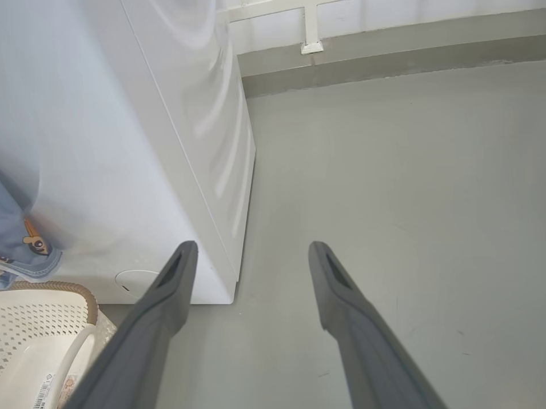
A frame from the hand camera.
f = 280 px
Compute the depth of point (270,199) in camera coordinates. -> Somewhere near 59cm.
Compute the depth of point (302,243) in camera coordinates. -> Somewhere near 50cm.
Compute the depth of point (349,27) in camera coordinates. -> Somewhere near 98cm.
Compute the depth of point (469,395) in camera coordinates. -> Somewhere near 33cm.
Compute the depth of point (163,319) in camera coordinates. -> Somewhere near 7cm.
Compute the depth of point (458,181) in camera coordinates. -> Somewhere near 55cm.
